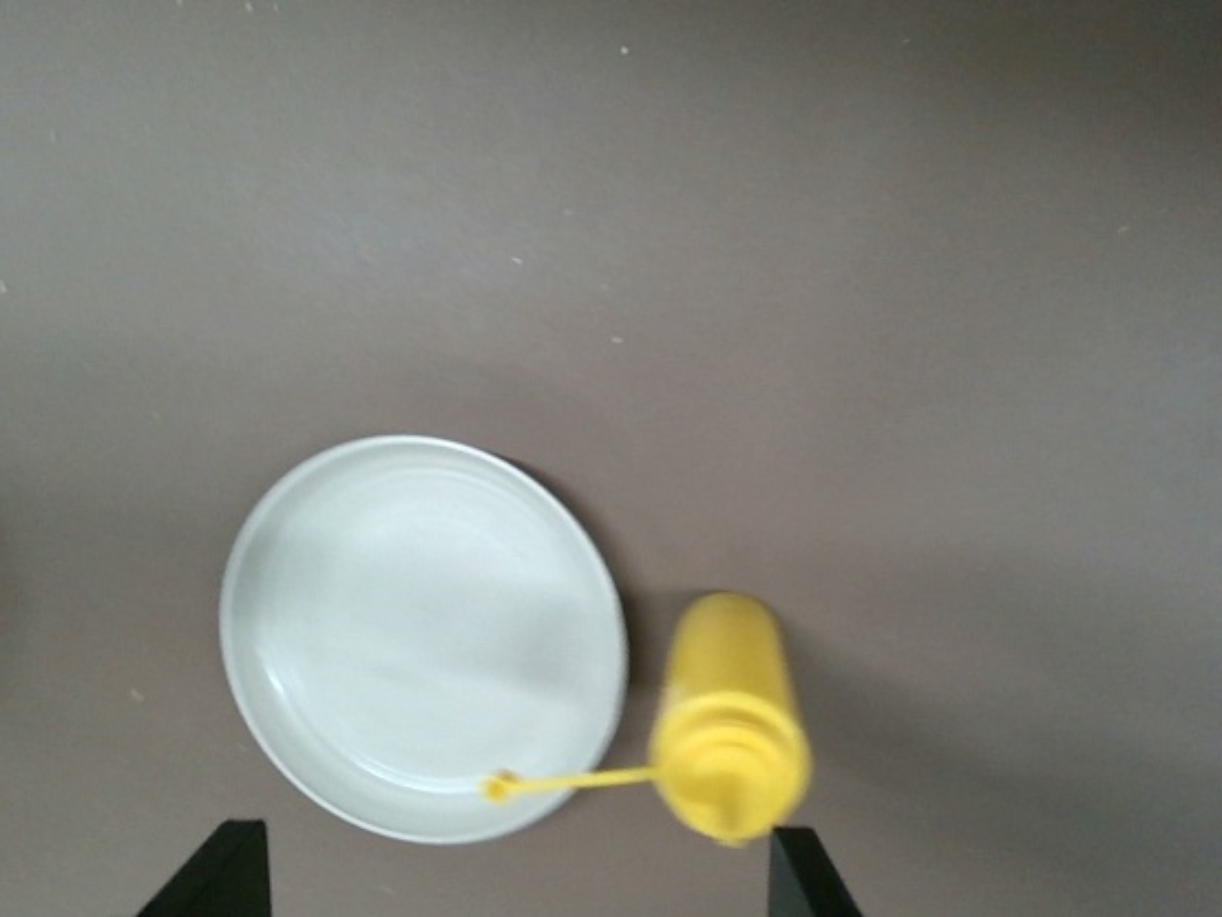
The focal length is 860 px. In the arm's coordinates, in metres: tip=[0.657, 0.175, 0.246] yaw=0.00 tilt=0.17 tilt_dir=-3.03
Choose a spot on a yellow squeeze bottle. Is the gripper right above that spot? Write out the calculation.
Yellow squeeze bottle: at (728, 752)
Where the gripper would land: (646, 590)
Gap right in the picture ~ 0.038 m
Gap up in the picture ~ -0.018 m
Picture right, in the arm's axes = (cos(yaw), sin(yaw)) = (cos(0.00), sin(0.00)) = (1.000, 0.000)
Picture up, in the arm's axes = (-sin(yaw), cos(yaw)) = (0.000, 1.000)
Move = gap right * picture right + gap up * picture up = 0.038 * (1.000, 0.000) + (-0.018) * (0.000, 1.000) = (0.038, -0.018) m
Target = tip + move = (0.657, 0.175) + (0.038, -0.018) = (0.695, 0.157) m
Distance to move = sqrt(0.038**2 + (-0.018)**2) = 0.042 m
Lined up (within 0.02 m)? 0.042 >= 0.02, so no
